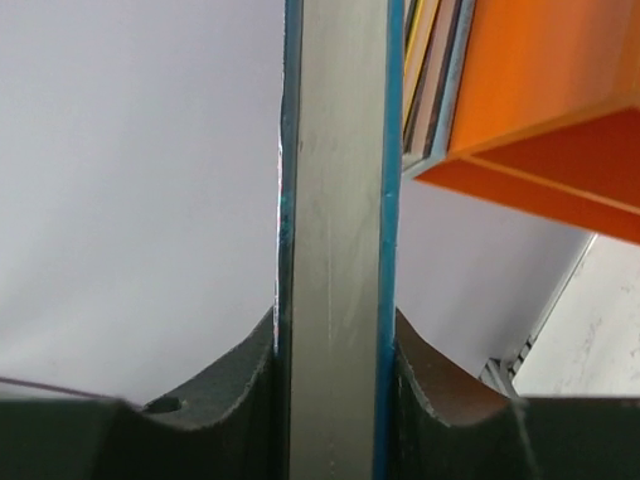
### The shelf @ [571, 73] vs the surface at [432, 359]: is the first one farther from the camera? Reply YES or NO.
YES

